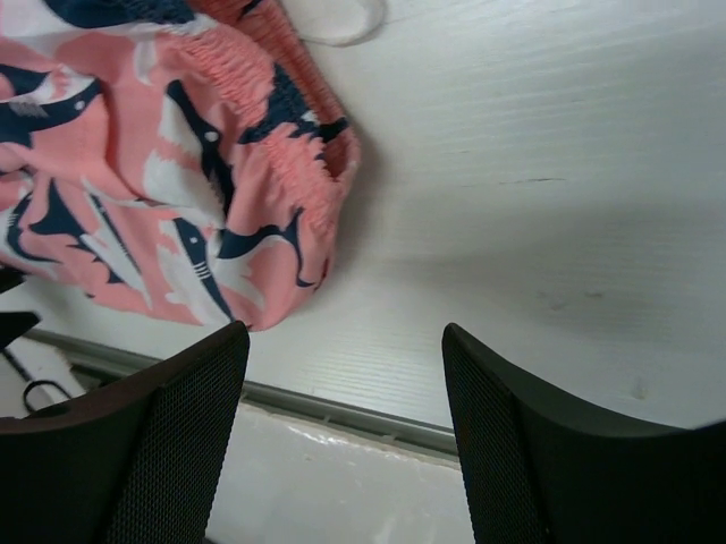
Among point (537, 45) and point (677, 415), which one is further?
point (677, 415)

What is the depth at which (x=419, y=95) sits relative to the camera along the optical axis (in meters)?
0.161

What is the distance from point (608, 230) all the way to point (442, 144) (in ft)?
0.222

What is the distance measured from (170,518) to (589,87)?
6.28 inches

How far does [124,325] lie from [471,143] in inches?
15.41

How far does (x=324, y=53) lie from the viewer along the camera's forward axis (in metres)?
0.168

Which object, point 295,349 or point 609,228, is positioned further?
point 295,349

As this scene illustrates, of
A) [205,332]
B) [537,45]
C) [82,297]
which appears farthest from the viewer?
[82,297]

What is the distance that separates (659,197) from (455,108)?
0.074 meters

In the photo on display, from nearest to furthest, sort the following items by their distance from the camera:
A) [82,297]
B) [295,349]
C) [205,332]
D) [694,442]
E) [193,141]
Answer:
[694,442]
[193,141]
[295,349]
[205,332]
[82,297]

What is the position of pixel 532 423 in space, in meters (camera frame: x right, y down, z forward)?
(0.027, 0.023, 0.070)

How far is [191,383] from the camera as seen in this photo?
97mm

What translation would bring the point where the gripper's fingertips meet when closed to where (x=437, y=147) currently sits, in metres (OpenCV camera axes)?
(0.034, -0.066, 0.020)

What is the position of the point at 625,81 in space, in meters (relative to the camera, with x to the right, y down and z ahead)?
(0.077, -0.058, 0.129)

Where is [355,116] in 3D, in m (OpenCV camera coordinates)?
(-0.004, -0.065, 0.178)

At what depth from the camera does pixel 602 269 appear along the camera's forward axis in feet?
0.543

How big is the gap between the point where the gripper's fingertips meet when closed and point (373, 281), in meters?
0.079

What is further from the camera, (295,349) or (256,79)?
(295,349)

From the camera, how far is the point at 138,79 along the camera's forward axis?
0.540ft

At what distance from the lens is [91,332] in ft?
1.588

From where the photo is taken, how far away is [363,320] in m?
0.248

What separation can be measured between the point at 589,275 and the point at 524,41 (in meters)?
0.088

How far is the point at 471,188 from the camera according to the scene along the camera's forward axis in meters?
0.172

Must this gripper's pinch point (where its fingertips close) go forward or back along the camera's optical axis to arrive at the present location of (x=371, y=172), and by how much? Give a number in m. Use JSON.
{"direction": "forward", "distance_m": 0.040}

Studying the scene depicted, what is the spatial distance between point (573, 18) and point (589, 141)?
0.037m

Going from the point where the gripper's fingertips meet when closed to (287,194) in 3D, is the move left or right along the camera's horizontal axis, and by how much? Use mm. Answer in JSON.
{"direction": "left", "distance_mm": 25}

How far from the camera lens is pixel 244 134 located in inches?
6.70
